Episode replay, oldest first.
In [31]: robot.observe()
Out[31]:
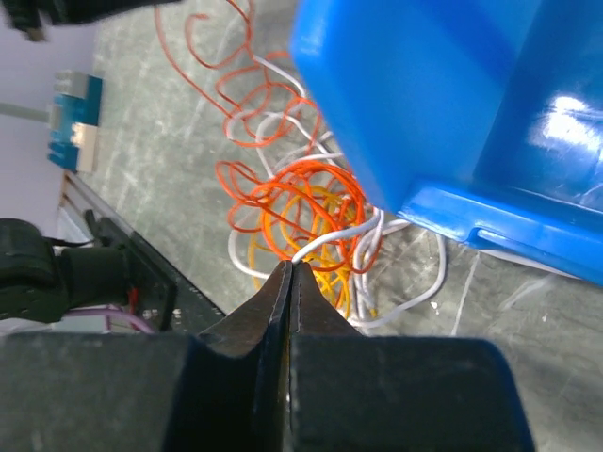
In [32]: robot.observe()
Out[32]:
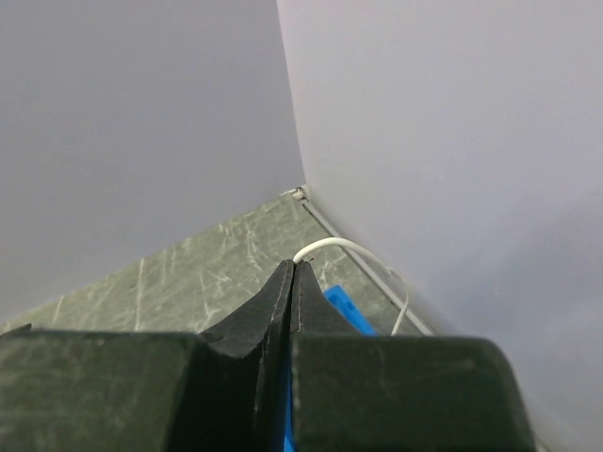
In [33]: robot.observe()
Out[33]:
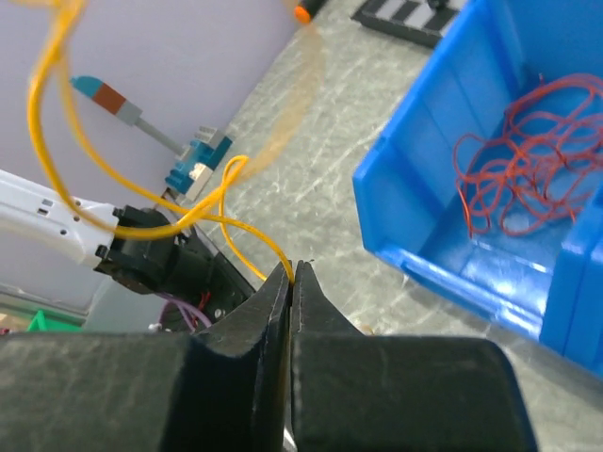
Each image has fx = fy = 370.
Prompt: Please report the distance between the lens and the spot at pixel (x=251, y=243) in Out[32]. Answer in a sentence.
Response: It's about 70.7 cm away.

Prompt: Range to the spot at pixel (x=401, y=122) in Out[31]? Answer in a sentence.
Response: It's roughly 11.2 cm from the lens.

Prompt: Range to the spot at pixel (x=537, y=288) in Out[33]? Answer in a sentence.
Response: I'd say 26.2 cm.

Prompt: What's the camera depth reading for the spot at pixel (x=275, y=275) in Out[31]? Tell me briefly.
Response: Roughly 12.6 cm.

